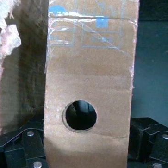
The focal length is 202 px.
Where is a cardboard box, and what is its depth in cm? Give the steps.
Position in the image: (88, 82)
Edges: (45, 91), (132, 95)
Size in the image = √((132 - 45)² + (95 - 91)²) = 87 px
Actual size ≈ 5.0 cm
Depth = focal length · actual size / size in the image = 202 · 5.0 / 87 = 11.6 cm
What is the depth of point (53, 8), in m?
0.118
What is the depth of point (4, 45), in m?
0.105
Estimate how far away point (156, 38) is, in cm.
30.1
